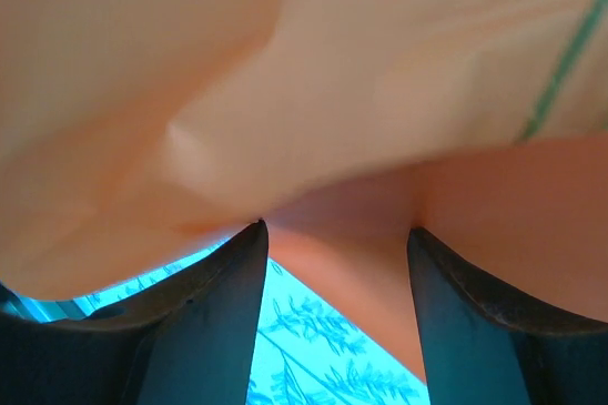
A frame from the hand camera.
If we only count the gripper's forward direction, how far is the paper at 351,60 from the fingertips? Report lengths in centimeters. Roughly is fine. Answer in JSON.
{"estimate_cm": 6}
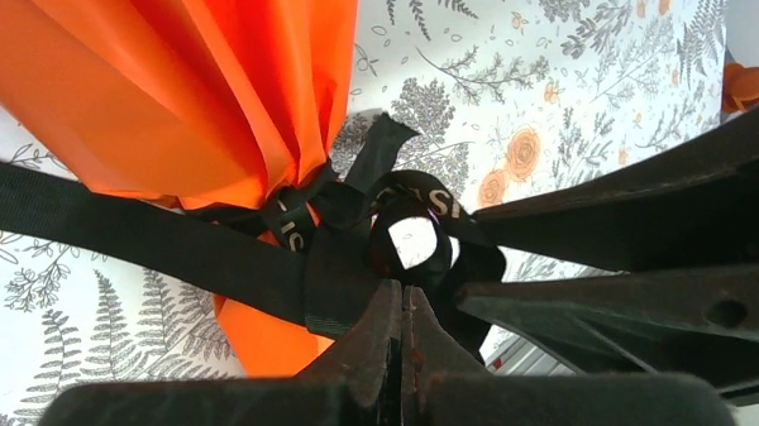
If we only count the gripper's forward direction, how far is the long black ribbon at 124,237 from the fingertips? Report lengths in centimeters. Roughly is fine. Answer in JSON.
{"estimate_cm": 4}
